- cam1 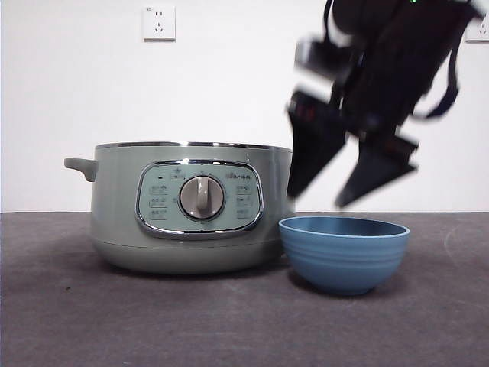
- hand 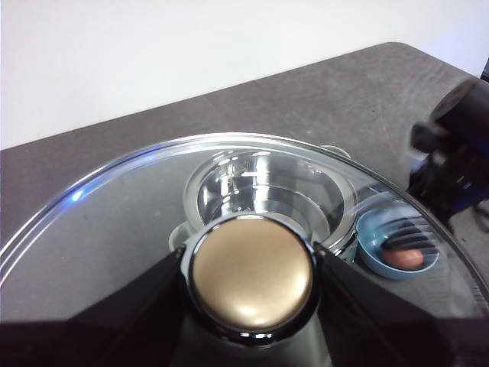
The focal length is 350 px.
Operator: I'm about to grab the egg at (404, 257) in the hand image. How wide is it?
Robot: About 2.8 cm.
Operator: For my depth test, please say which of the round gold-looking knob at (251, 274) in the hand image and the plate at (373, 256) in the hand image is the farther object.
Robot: The plate.
